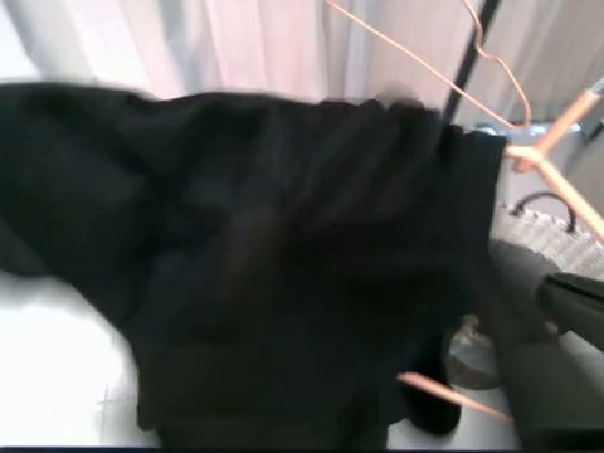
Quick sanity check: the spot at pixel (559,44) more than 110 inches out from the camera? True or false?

False

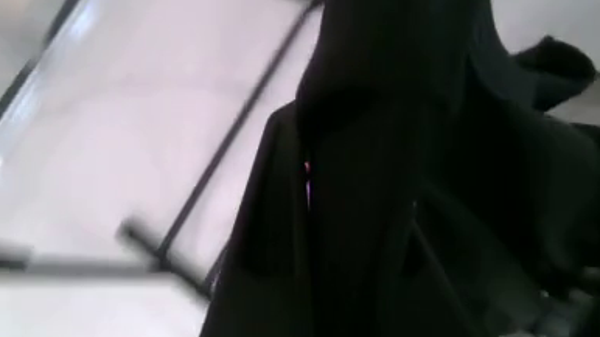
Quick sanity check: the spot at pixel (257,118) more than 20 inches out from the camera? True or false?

True

